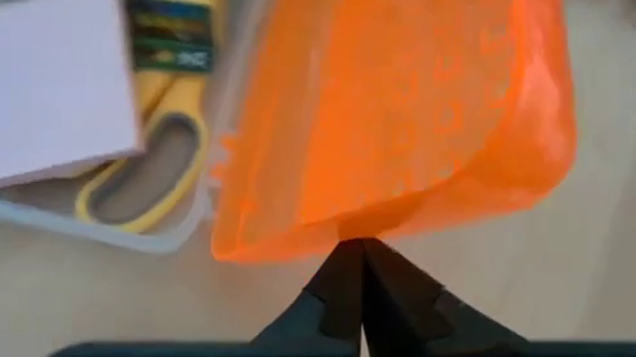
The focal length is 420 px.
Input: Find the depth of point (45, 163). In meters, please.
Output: approximately 0.182 m
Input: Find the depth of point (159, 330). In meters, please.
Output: approximately 0.177 m
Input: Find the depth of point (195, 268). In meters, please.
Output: approximately 0.192 m
